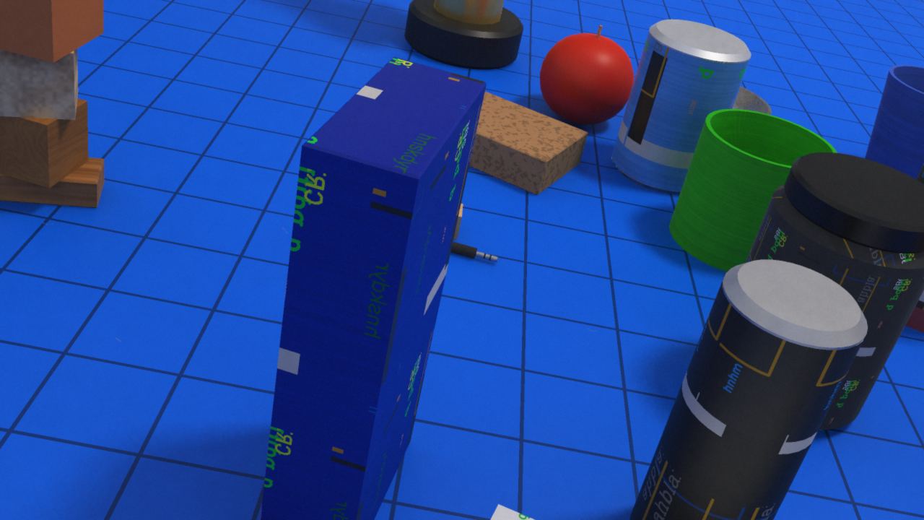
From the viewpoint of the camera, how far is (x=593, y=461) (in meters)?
0.457

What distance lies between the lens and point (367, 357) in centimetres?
31.5

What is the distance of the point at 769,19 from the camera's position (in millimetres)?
1202

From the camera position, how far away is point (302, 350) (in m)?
0.321

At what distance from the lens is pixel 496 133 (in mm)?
688

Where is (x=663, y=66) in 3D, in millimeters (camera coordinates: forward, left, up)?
(678, -140, 135)

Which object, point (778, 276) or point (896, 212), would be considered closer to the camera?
point (778, 276)

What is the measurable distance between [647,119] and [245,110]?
291mm

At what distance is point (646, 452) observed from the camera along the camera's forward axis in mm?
470

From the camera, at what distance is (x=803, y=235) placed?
0.460 metres

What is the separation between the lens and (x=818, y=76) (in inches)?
40.94

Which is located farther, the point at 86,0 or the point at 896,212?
the point at 86,0

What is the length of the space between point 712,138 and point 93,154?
391 mm

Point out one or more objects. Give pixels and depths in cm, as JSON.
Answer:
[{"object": "mug", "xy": [735, 182], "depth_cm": 61.0}, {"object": "block", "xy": [38, 87], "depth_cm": 51.2}]

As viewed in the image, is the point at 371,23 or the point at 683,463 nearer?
the point at 683,463

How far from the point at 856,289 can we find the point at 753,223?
16.4 centimetres

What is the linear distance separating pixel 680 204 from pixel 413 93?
0.366 metres

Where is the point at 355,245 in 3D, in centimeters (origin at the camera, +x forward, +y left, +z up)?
(29.6, 3.2, 0.4)
